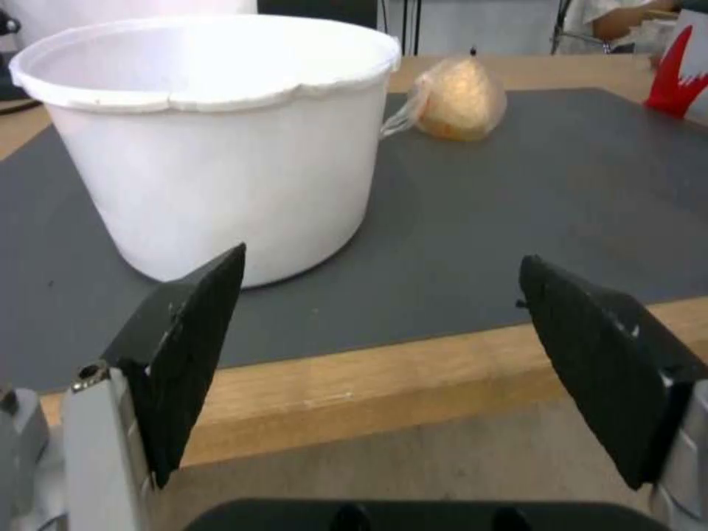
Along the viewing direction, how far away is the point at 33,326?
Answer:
7.4 inches, roughly.
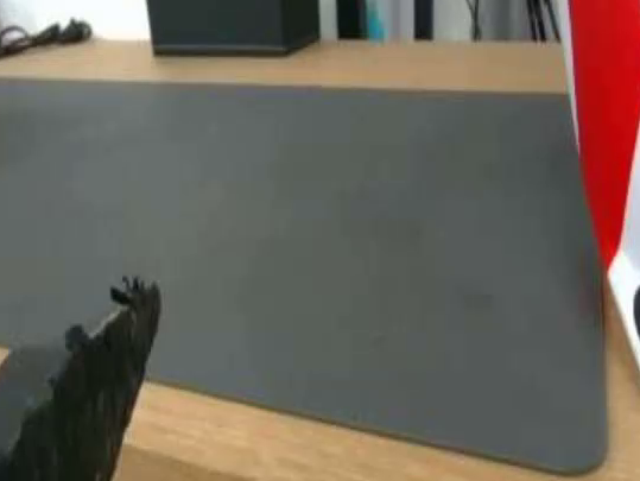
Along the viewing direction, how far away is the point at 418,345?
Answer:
9.0 inches, roughly.
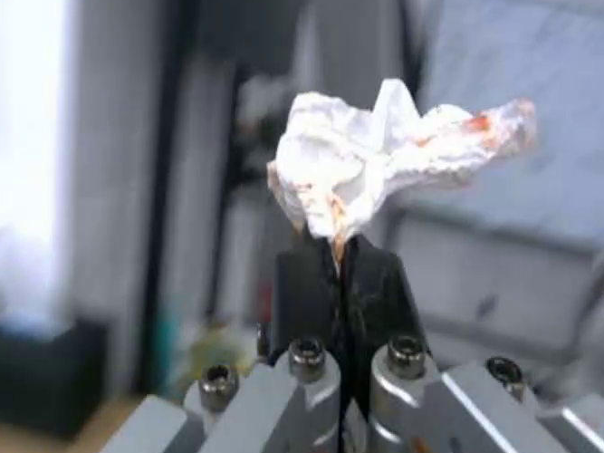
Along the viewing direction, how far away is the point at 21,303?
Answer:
22.6 inches, roughly.
